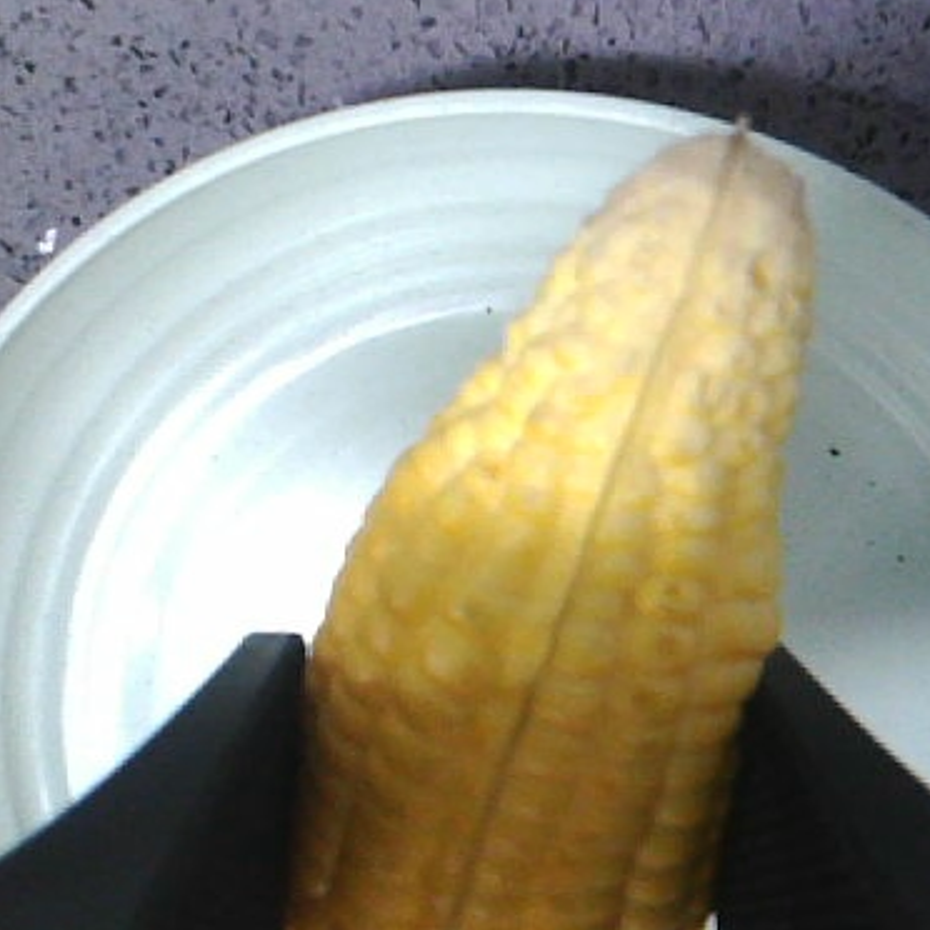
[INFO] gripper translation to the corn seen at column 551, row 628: Right 0.3cm, up 2.1cm, back 1.8cm
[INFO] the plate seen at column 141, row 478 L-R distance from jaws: Left 5.7cm
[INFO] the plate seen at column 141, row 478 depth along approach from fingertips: 7.6cm
